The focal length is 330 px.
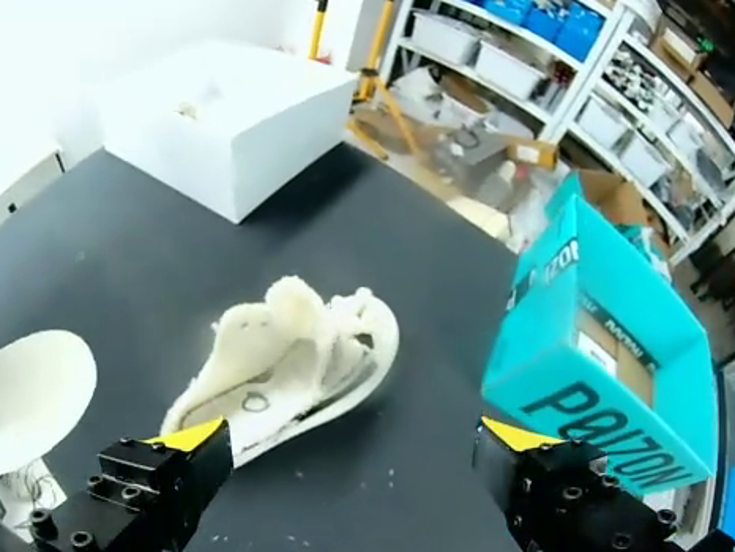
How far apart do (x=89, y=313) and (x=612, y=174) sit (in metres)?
1.983

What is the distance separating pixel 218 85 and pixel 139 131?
31.7 centimetres

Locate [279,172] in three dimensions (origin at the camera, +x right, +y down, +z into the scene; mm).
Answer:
(-128, -155, 467)

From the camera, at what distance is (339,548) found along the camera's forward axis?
0.778 ft

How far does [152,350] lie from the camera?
303mm

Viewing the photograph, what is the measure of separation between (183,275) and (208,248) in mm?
51

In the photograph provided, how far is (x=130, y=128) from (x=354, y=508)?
602 millimetres

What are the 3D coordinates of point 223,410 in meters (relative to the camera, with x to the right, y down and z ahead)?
(-0.130, 0.119, 0.263)

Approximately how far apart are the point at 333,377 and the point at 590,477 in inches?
9.49

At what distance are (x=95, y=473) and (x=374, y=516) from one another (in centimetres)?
29.4

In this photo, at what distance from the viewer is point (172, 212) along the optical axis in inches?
16.49

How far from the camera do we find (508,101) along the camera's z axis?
2.122 meters

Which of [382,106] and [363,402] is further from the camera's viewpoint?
[382,106]

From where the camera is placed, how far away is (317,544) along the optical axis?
23.4 cm

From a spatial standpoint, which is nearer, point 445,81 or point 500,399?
point 500,399

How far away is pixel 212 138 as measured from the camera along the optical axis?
1.095 ft

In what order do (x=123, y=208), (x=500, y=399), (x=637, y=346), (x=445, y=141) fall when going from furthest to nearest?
(x=445, y=141), (x=637, y=346), (x=123, y=208), (x=500, y=399)

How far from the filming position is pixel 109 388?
0.863 feet

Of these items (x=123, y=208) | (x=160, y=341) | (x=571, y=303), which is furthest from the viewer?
(x=123, y=208)

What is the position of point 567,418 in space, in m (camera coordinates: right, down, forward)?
(0.232, 0.157, 0.307)

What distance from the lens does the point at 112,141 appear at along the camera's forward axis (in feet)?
1.437

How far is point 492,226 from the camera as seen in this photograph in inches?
57.08
